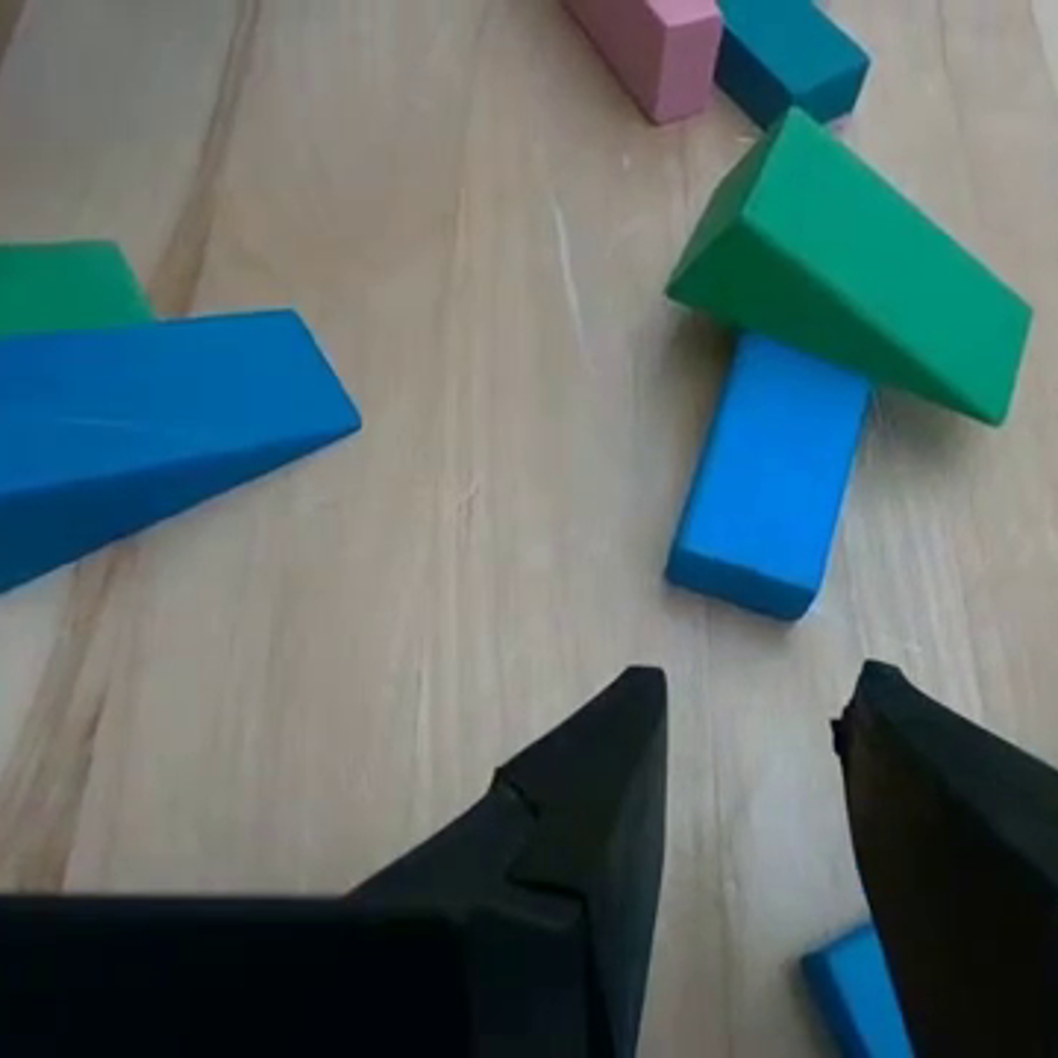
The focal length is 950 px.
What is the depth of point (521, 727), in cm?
14.9
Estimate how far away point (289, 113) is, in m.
0.197
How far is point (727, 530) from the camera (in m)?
0.153
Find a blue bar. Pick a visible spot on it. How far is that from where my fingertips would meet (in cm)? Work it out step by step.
Where the fingertips would meet: at (765, 699), depth ≈ 10.9 cm
Blue bar: at (771, 471), depth ≈ 15.9 cm
Ahead = object depth − fingertip depth = 15.9 − 10.9 = 5.0 cm
Right of the fingertips ≈ 0.6 cm
Down from the fingertips ≈ -2.9 cm
Total distance = √(ahead² + right² + down²) = √(5.0² + 0.6² + (-2.9)²) = 5.8 cm
